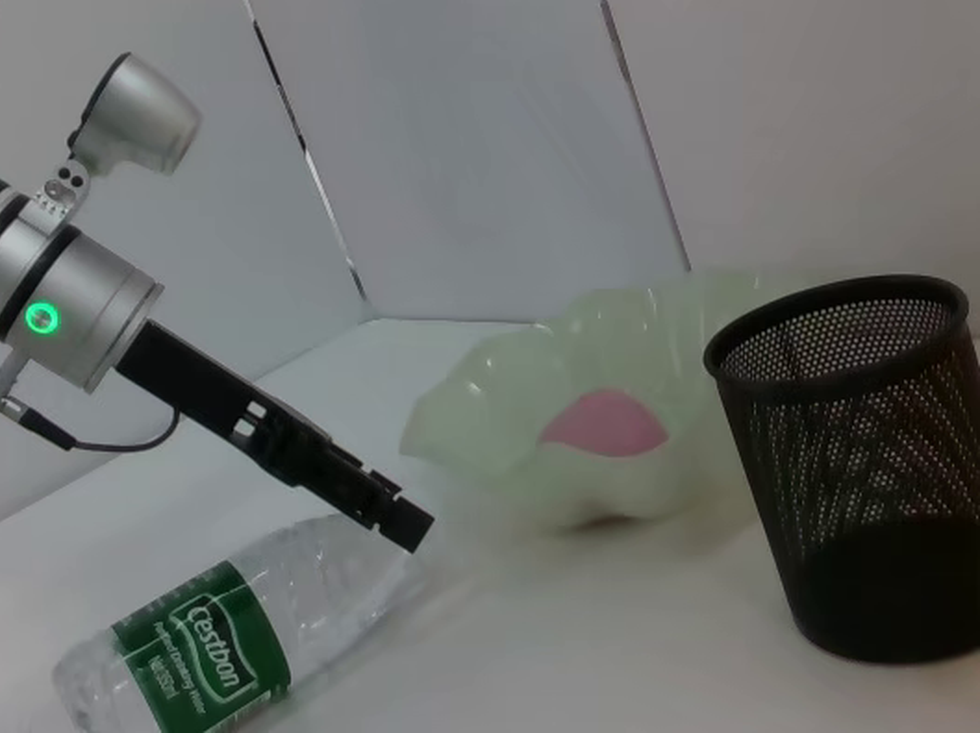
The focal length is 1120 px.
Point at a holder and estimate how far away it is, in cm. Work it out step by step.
Pixel: (862, 472)
Edge pixels: (827, 285), (898, 663)
Size in pixels = sqrt((898 - 827)^2 + (663 - 285)^2) = 385 px
Real size: about 12.9 cm
Depth = focal length * real size / size in pixels = 1120 * 12.9 / 385 = 37.5 cm
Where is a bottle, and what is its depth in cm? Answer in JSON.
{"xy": [230, 648], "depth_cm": 45.9}
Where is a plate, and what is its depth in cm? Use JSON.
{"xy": [480, 402], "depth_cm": 61.4}
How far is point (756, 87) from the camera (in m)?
0.595
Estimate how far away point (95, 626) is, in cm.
62.0
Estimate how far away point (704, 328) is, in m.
0.611
